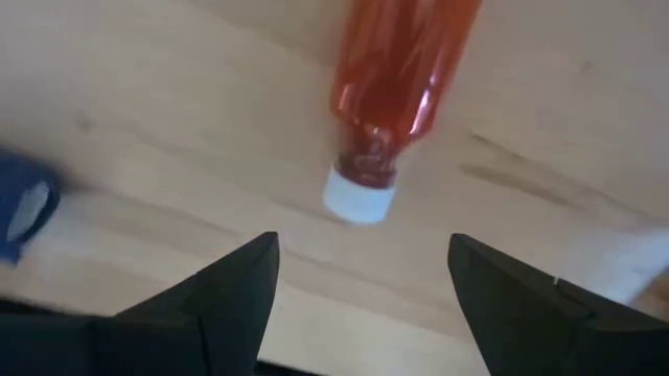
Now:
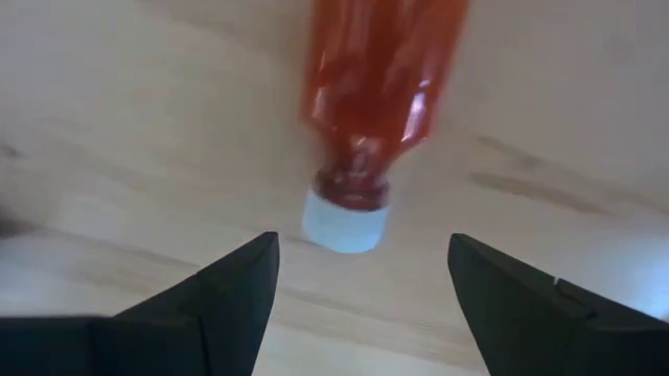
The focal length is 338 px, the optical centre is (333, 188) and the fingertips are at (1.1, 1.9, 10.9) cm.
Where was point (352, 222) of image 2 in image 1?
[365, 198]
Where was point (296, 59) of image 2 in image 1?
[329, 59]
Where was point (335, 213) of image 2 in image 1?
[351, 189]
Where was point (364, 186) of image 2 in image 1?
[377, 168]
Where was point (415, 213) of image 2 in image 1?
[416, 194]
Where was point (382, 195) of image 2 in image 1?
[390, 177]
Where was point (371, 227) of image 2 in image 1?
[380, 202]
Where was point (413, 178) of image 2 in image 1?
[417, 164]
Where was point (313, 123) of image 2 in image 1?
[338, 114]
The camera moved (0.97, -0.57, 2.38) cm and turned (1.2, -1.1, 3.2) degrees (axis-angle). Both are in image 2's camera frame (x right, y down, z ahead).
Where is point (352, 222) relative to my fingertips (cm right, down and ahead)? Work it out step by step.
In image 1: (365, 198)
Lens distortion: small
Corrected for the turn = (365, 198) rotated by (-1.2, 1.1, -3.2) degrees = (372, 203)
Shift in x = 372 - 352 = 20 px
Pixels from centre = 372 - 333 = 39 px
Depth = (focal length * move right - pixels from centre * move ahead) / shift = (338 * 0.97 - 39 * 2.38) / 20 = (327.86 - 92.82) / 20 = 235.04 / 20 = 11.8 cm
Right of the camera = (x - centre x) * depth / focal length = (352 - 333) * 11.8 / 338 = 0.7 cm
Down from the camera = (y - centre y) * depth / focal length = (222 - 188) * 11.8 / 338 = 1.2 cm
From the fingertips = (right, down, depth) - fingertips = (0.7, 1.2, 11.8) - (1.1, 1.9, 10.9) = (-0.4, -0.7, 0.9) cm
Between the fingers? maybe
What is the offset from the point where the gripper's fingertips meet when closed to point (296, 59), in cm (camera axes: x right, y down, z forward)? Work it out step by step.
In image 1: (329, 59)
Lens distortion: small
Corrected for the turn = (329, 59) rotated by (-1.2, 1.1, -3.2) degrees = (329, 67)
Shift in x = 329 - 296 = 33 px
Pixels from centre = 329 - 333 = -4 px
Depth = (focal length * move right - pixels from centre * move ahead) / shift = (338 * 0.97 - (-4) * 2.38) / 33 = (327.86 - (-9.52)) / 33 = 337.38 / 33 = 10.2 cm
Right of the camera = (x - centre x) * depth / focal length = (296 - 333) * 10.2 / 338 = -1.1 cm
Down from the camera = (y - centre y) * depth / focal length = (59 - 188) * 10.2 / 338 = -3.9 cm
From the fingertips = (right, down, depth) - fingertips = (-1.1, -3.9, 10.2) - (1.1, 1.9, 10.9) = (-2.2, -5.8, -0.7) cm
Between the fingers? no
